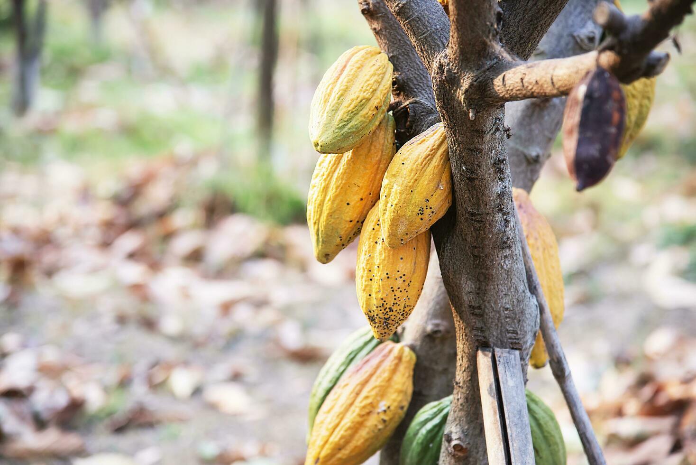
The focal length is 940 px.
[request] how far is it the cluster of cacao pods at (374,188) to the green cacao pod at (340,366)
[centimeters]
[reply] approx. 26.5cm
[request] What's the depth to the green cacao pod at (340,366) (centimeters)?
[reply] approx. 110.6cm
[request] How far is point (497,187) located from the yellow cacao pod at (543,266) (centimeters)?
[reply] approx. 19.9cm
